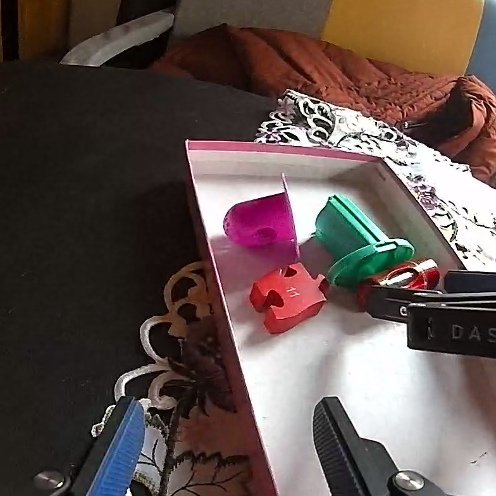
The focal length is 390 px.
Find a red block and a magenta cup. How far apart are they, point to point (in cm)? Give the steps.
Red block: at (287, 294), depth ≈ 22.2 cm
Magenta cup: at (255, 223), depth ≈ 23.9 cm
Difference in the image plane ≈ 4.8 cm
Depth difference = 23.9 − 22.2 = 1.7 cm
Total distance = √(difference in the image plane² + depth difference²) = √(4.8² + 1.7²) = 5.1 cm
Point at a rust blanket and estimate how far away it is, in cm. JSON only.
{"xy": [456, 114], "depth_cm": 60.4}
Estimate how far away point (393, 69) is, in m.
0.714
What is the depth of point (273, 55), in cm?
64.5
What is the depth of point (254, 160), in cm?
31.1
